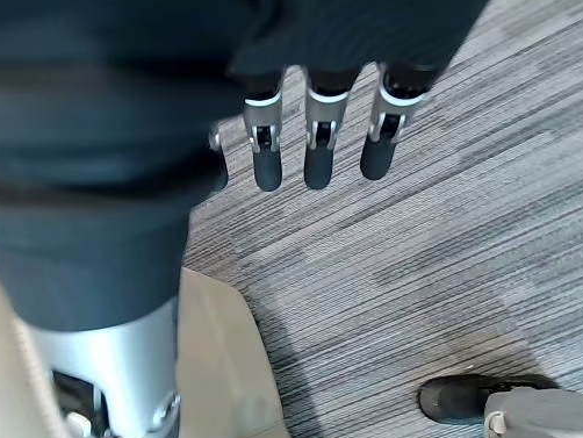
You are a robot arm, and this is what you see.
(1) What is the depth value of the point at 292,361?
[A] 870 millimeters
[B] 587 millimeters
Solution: B
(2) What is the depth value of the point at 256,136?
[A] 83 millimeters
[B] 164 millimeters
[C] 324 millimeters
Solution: B
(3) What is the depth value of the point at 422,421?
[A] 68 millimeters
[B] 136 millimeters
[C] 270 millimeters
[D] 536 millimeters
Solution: D
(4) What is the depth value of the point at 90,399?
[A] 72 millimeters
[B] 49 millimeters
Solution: A
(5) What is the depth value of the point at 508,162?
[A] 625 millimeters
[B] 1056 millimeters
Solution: A
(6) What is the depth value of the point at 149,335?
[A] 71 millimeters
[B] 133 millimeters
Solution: A
